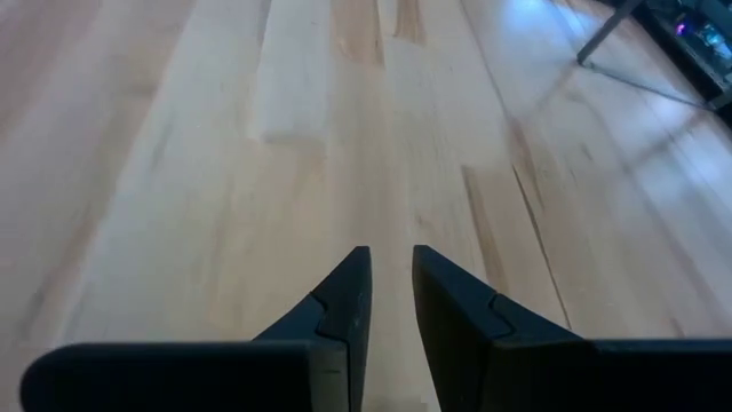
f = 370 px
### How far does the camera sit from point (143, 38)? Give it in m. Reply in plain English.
In this image, the depth of point (143, 38) is roughly 0.209 meters.

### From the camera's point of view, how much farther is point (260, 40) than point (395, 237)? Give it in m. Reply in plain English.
The camera's distance to point (260, 40) is greater than its distance to point (395, 237) by 0.053 meters.

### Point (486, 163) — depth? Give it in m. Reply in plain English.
Relative to the camera, point (486, 163) sits at a depth of 0.248 meters.

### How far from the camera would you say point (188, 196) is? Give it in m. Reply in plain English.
The distance between the lens and point (188, 196) is 0.165 meters.

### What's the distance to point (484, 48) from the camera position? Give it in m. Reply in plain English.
The camera depth at point (484, 48) is 0.342 meters.

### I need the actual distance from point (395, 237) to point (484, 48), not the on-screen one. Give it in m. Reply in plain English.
Taking depth into account, point (395, 237) and point (484, 48) are 0.241 meters apart.

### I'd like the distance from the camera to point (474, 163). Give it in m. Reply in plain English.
In camera coordinates, point (474, 163) has a depth of 0.244 meters.

